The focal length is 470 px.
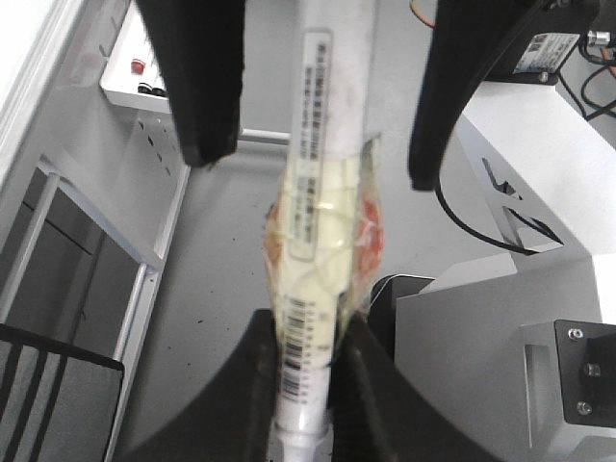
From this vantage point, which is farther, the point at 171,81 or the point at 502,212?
the point at 502,212

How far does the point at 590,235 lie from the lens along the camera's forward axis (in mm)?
449

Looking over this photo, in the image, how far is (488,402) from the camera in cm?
57.0

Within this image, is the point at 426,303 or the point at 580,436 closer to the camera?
the point at 580,436

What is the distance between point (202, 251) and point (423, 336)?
579 millimetres

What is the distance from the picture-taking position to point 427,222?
3.870 feet

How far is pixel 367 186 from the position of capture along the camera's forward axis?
0.100 metres

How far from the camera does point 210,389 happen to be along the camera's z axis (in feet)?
0.257

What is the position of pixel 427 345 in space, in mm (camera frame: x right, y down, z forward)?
(188, 210, 751)

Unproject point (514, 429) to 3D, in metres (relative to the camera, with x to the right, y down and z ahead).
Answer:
(0.221, 0.234, 0.515)

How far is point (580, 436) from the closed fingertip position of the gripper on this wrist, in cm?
31.9

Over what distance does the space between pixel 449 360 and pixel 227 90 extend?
2.137 ft

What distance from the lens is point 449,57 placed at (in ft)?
0.279

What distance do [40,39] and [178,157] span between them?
1.364 feet

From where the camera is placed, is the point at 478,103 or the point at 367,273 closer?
the point at 367,273

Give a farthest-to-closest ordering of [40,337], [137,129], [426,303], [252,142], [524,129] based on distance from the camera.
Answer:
[252,142], [426,303], [137,129], [524,129], [40,337]

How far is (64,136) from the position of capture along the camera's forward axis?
42.8 cm

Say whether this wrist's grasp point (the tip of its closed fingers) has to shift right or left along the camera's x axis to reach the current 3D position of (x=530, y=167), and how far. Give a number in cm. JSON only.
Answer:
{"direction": "right", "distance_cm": 20.9}

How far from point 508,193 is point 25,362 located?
47.8 centimetres

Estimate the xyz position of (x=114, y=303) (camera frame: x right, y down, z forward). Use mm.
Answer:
(-431, 203, 1058)

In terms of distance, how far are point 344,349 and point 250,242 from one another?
3.476 feet

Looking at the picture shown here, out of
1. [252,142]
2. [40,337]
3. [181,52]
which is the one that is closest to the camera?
[181,52]

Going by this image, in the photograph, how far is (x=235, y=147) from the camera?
121 millimetres

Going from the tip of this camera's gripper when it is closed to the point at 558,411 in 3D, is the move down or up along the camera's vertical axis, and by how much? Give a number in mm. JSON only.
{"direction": "down", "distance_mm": 106}

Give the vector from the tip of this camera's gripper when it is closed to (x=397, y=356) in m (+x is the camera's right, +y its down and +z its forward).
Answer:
(0.160, 0.228, 0.743)

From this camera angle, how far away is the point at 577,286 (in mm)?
469
